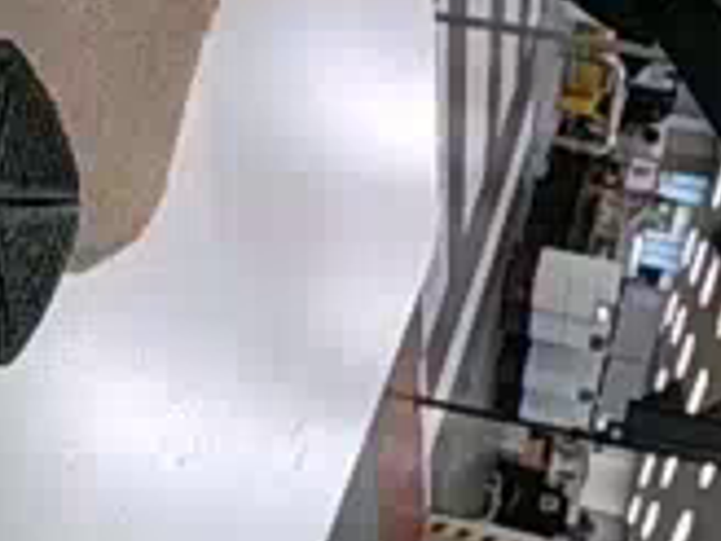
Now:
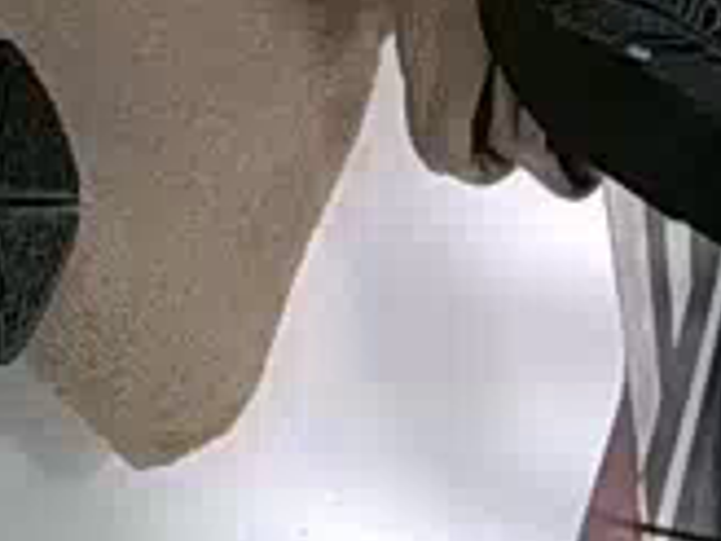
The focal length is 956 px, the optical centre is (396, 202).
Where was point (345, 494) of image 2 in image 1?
[186, 334]
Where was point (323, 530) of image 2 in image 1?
[163, 367]
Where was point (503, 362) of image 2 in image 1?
[334, 221]
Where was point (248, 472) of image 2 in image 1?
[98, 303]
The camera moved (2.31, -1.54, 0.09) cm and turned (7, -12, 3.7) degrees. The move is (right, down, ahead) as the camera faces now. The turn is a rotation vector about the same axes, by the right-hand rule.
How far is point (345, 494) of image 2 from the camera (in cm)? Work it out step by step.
Same point in image 1: (186, 334)
Lens distortion: small
Without the rotation = (186, 334) rotated by (-7, 12, -3.7) degrees = (400, 459)
Parallax in x = 400 - 345 = 55 px
Pixels from centre = 400 - 396 = 4 px
Depth = (focal length * move right - pixels from centre * move ahead) / parallax = (956 * 2.31 - 4 * 0.09) / 55 = (2208.36 - 0.36) / 55 = 2208 / 55 = 40.1 cm
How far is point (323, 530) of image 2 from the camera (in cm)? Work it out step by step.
Same point in image 1: (163, 367)
Lens distortion: small
Without the rotation = (163, 367) rotated by (-7, 12, -3.7) degrees = (379, 493)
Parallax in x = 379 - 323 = 56 px
Pixels from centre = 379 - 396 = -17 px
Depth = (focal length * move right - pixels from centre * move ahead) / parallax = (956 * 2.31 - (-17) * 0.09) / 56 = (2208.36 - (-1.53)) / 56 = 2209.89 / 56 = 39.5 cm
